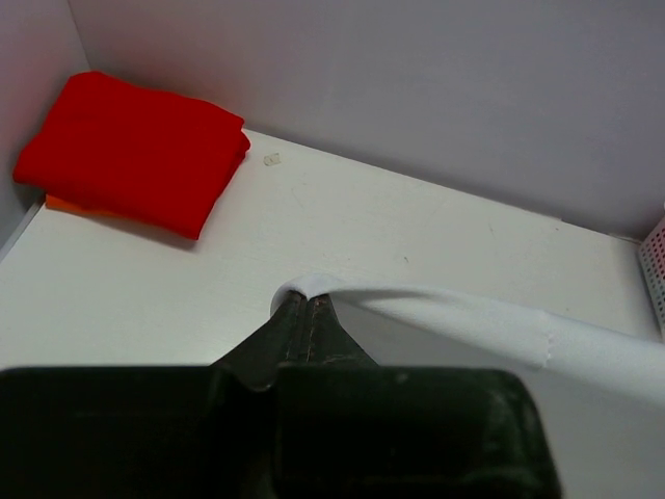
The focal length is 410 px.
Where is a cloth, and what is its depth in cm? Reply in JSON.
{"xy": [151, 156], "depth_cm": 54.3}
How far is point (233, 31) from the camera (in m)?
0.552
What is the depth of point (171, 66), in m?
0.614
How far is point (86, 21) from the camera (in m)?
0.574
